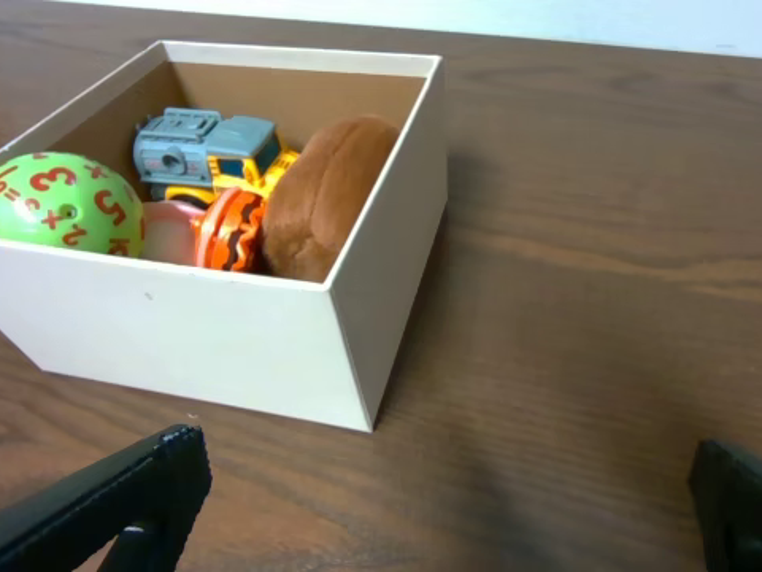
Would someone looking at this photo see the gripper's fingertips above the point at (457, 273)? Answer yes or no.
no
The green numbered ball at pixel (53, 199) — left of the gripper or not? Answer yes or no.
yes
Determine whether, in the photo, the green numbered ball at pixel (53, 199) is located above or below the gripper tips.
above
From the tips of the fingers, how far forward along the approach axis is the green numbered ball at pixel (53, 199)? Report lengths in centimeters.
13.7 cm
